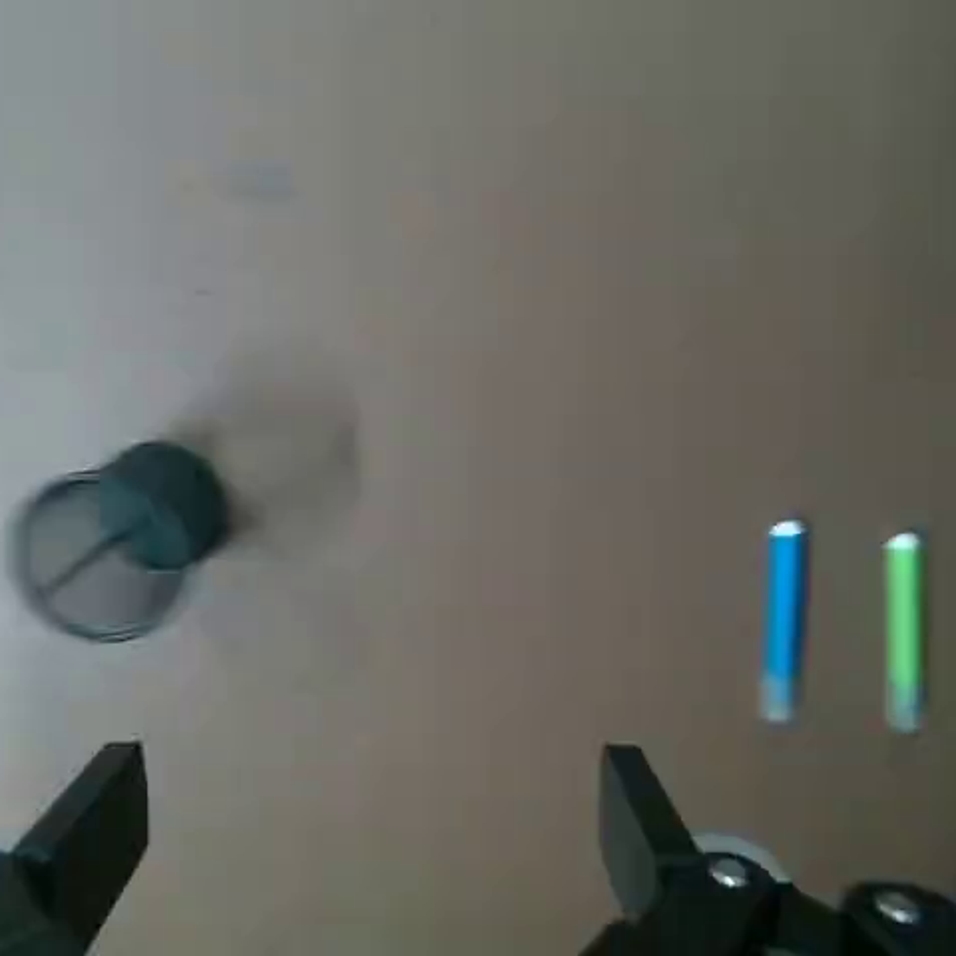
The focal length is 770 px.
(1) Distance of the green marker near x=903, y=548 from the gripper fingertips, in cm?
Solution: Roughly 44.8 cm.
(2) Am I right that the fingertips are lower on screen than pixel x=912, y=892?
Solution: No.
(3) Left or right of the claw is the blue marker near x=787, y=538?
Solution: Right!
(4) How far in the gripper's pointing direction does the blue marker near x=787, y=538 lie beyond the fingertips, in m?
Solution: Approx. 0.322 m.
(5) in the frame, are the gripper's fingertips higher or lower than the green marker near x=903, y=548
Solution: Lower.
